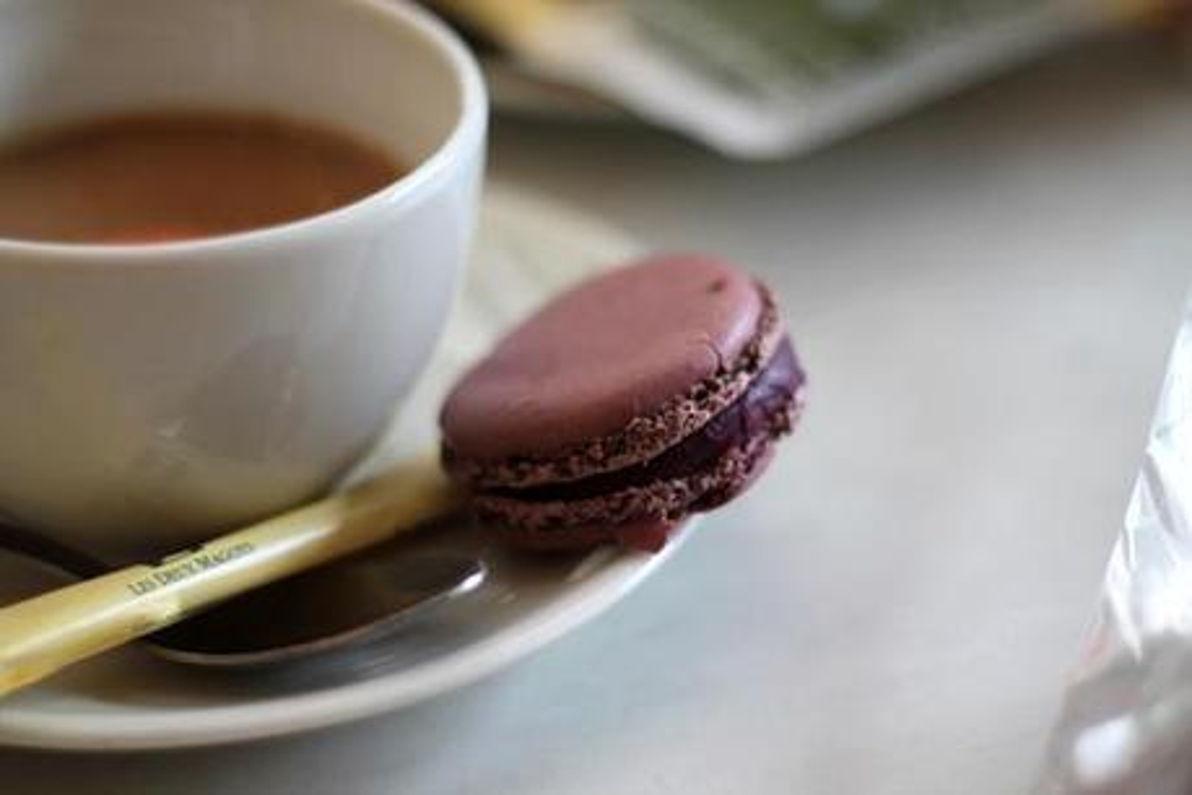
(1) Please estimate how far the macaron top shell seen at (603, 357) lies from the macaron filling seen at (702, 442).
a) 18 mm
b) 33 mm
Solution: a
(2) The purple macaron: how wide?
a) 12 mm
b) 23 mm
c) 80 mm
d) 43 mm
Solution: d
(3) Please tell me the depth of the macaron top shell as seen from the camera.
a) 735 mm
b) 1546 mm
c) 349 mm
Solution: c
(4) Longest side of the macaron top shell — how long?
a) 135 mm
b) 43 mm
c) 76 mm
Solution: b
